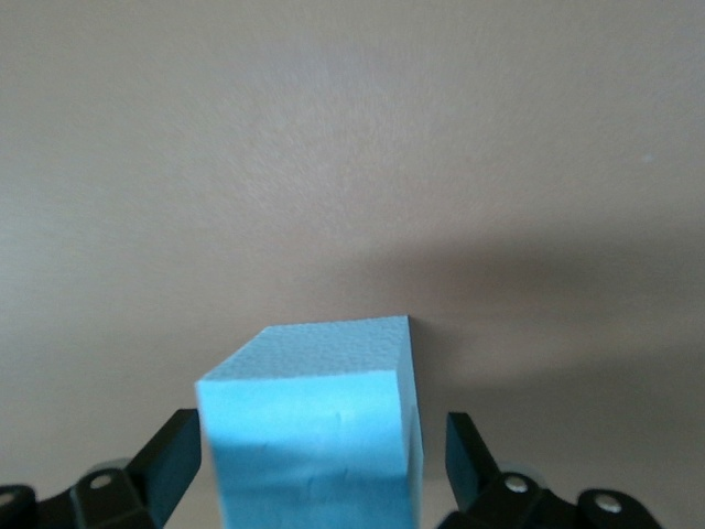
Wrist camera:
Given the wrist camera frame, should the end effector be moved up or down to point directly at the blue block located at (310, 412)? Answer in JSON. Answer: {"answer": "up"}
Is the blue block located at (310, 412) left or right of the gripper, and by how much in cm? Answer in JSON. Count left as positive. Answer: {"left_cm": 0.2}
